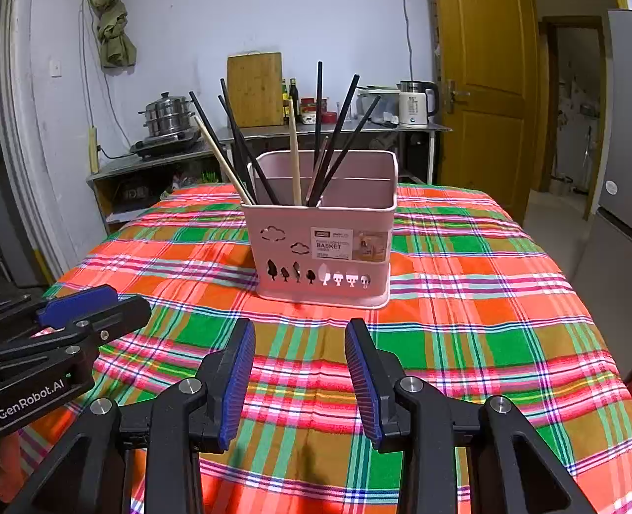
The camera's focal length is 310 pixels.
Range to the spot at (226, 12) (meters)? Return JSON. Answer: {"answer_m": 1.278}
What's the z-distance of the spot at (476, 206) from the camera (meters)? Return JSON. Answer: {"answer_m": 0.520}
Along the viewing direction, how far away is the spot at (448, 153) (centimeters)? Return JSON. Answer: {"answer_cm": 152.0}
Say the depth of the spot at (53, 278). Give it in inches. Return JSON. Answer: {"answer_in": 42.3}
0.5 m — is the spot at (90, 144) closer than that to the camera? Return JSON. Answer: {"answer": false}
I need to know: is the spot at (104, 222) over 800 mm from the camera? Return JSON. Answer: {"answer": true}
